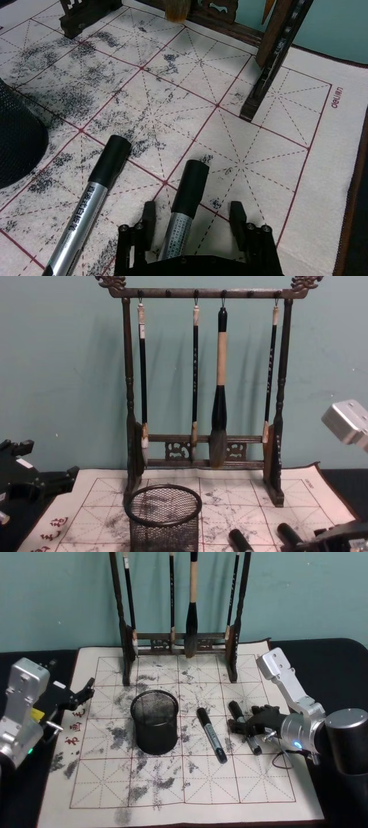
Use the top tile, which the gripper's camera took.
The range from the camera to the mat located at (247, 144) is 21.5 cm.
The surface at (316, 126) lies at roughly 22.7 cm from the camera.
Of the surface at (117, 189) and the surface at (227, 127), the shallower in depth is the surface at (117, 189).
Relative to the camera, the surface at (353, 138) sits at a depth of 21.9 cm.
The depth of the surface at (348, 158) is 20.7 cm.
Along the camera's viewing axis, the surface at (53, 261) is 15.0 cm out.
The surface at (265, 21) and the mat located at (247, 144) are 11.8 cm apart.
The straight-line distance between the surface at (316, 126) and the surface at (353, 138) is 3.6 cm.
